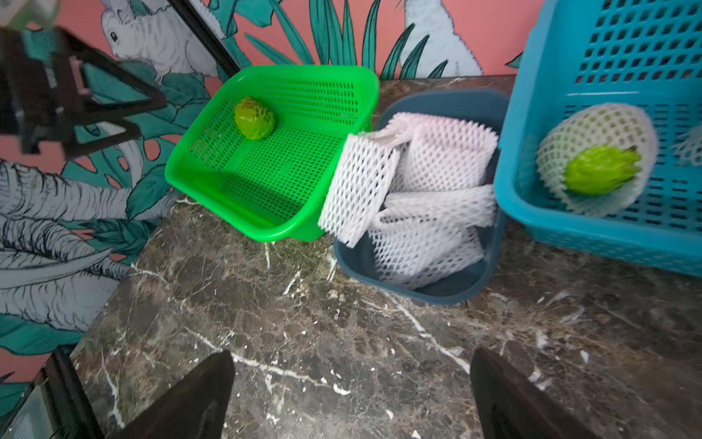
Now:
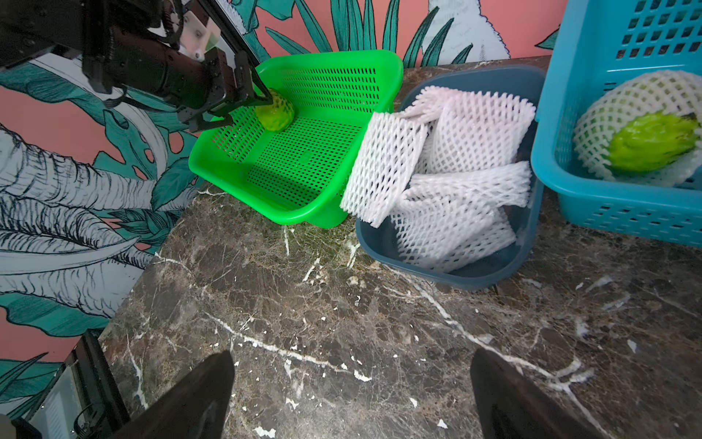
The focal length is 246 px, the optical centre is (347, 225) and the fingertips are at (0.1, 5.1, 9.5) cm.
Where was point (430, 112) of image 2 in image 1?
[402, 136]
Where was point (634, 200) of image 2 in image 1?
[578, 230]
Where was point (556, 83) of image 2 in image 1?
[517, 111]
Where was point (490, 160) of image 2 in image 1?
[459, 181]
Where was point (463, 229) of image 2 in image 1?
[434, 249]
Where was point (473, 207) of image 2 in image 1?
[443, 228]
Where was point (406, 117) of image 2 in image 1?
[380, 138]
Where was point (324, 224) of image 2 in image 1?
[304, 238]
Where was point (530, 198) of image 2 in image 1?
[496, 218]
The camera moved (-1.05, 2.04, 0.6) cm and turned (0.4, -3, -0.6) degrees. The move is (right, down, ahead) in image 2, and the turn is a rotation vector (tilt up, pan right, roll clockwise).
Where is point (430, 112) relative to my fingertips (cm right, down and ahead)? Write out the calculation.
In image 1: (402, 136)
Lens distortion: small
With the camera's turn undone = (402, 136) rotated by (-0.4, 3, 0.6) degrees = (416, 137)
Shift in y = 137 - 112 = 25 px
Pixels from centre = 137 - 225 = -88 px
Depth = (focal length * move down - pixels from centre * move ahead) / shift = (246 * 2.04 - (-88) * 0.6) / 25 = (501.84 - (-52.8)) / 25 = 554.64 / 25 = 22.2 cm
Right of the camera ~ 7.5 cm
Down from the camera ~ -9.6 cm
Offset = (right, down, depth) - fingertips = (7.5, -9.6, 22.2) - (0.1, 5.1, 9.5) = (7.4, -14.7, 12.7) cm
Between the fingers? no
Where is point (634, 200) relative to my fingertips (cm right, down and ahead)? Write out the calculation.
In image 1: (578, 230)
Lens distortion: small
With the camera's turn undone = (578, 230) rotated by (-0.4, 3, 0.6) degrees = (603, 235)
Shift in y = 235 - 200 = 35 px
Pixels from centre = 235 - 225 = 10 px
Depth = (focal length * move down - pixels from centre * move ahead) / shift = (246 * 2.04 - 10 * 0.6) / 35 = (501.84 - 6) / 35 = 495.84 / 35 = 14.2 cm
Right of the camera = (x - centre x) * depth / focal length = (634 - 347) * 14.2 / 246 = 16.6 cm
Down from the camera = (y - centre y) * depth / focal length = (200 - 225) * 14.2 / 246 = -1.4 cm
Offset = (right, down, depth) - fingertips = (16.6, -1.4, 14.2) - (0.1, 5.1, 9.5) = (16.5, -6.5, 4.7) cm
Between the fingers? no
